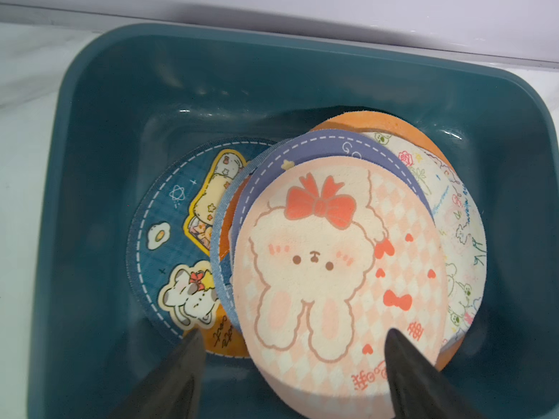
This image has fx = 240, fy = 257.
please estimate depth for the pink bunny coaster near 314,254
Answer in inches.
Estimated at 7.1 inches.
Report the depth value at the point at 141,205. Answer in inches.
Looks like 8.1 inches.
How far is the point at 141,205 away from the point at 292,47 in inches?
About 6.3 inches.
